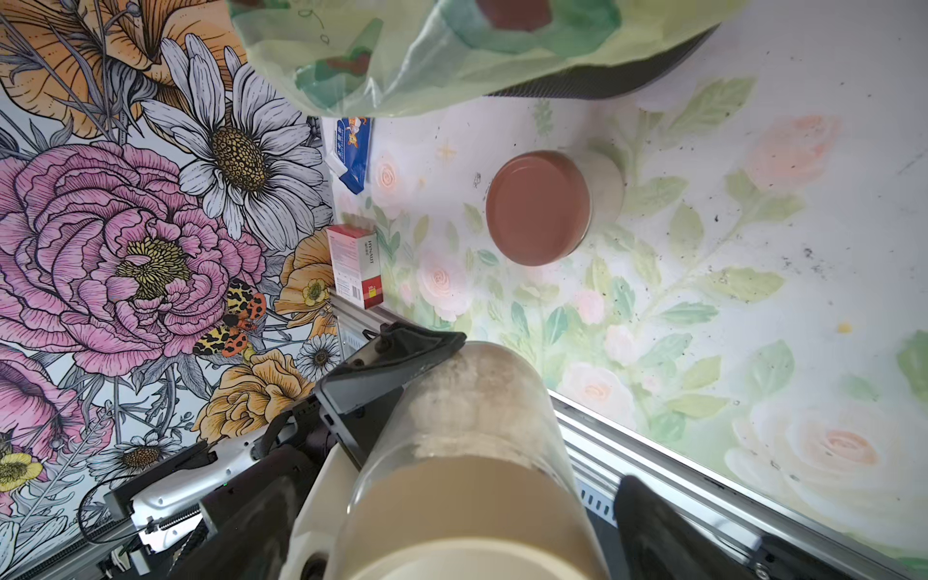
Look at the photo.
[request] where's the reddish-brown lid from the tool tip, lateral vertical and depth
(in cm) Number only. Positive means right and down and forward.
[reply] (6.1, -4.6, 19.0)
